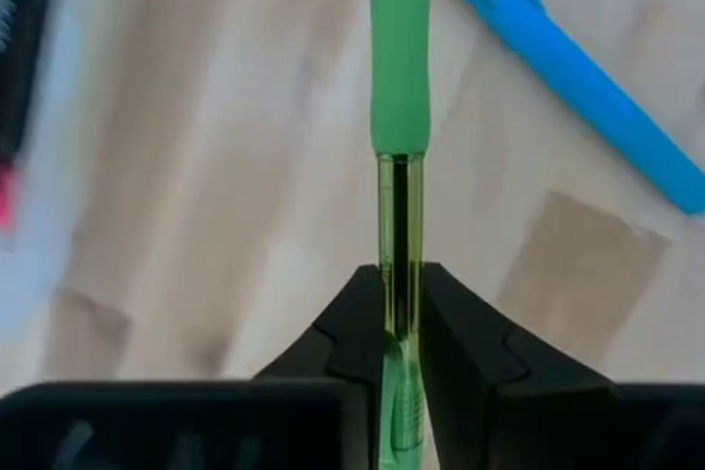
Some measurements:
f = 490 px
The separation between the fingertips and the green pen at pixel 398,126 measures 40 mm.
